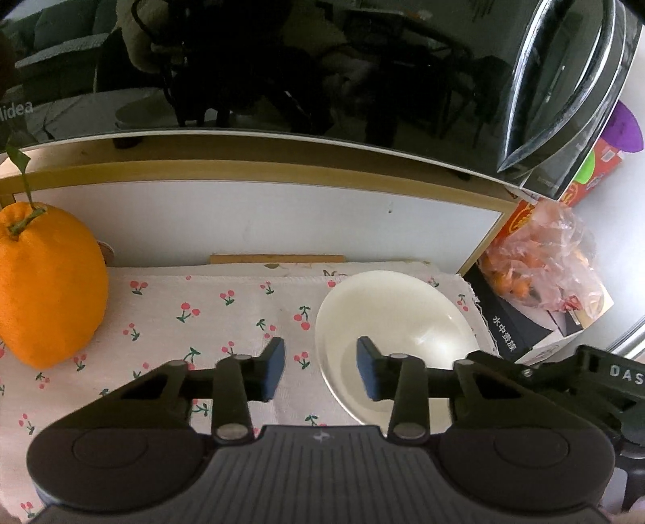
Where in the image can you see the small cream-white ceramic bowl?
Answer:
column 396, row 343
